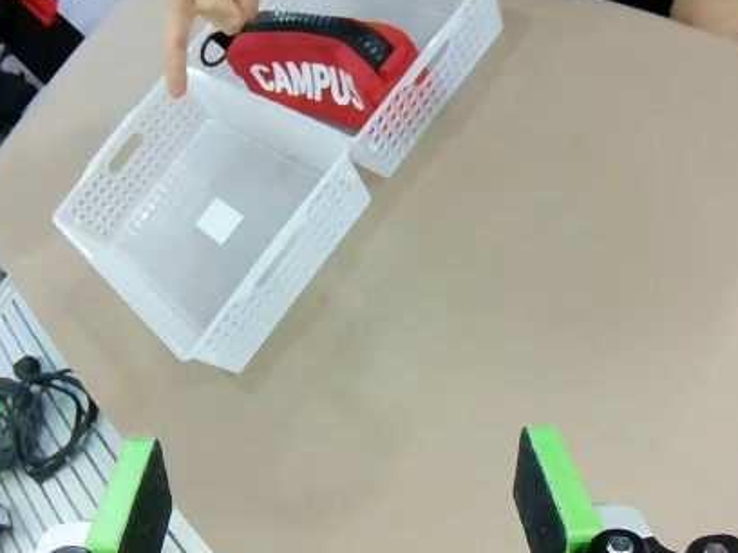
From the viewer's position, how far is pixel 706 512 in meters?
0.36

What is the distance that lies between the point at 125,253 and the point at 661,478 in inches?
22.07

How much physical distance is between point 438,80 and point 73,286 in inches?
18.19

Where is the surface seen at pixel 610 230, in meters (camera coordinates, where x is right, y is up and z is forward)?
(0.180, 0.033, 0.467)

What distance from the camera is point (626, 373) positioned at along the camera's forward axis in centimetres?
41.9

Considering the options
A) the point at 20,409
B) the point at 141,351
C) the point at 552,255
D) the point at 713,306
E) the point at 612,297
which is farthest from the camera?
the point at 20,409

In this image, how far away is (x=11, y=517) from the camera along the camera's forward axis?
0.78 meters

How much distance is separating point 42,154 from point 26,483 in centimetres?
47.1

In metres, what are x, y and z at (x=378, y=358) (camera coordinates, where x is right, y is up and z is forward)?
(0.008, -0.063, 0.503)

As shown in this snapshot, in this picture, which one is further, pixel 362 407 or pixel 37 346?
pixel 37 346

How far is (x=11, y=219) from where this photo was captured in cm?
82.3

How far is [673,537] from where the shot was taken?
361 millimetres

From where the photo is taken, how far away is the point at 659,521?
369 millimetres

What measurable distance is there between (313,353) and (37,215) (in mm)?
497

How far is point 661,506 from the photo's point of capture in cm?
37.3

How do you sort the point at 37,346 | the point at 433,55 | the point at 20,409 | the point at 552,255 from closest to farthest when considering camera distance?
the point at 552,255 → the point at 433,55 → the point at 20,409 → the point at 37,346

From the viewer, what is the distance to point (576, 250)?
0.47m

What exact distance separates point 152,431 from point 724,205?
512 millimetres

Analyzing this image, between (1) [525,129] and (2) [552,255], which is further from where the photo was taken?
(1) [525,129]

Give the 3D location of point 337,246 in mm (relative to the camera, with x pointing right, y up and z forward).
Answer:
(-27, 25, 563)

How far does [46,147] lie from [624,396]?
0.83m

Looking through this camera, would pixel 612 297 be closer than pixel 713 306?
No

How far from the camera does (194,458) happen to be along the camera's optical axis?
534 millimetres
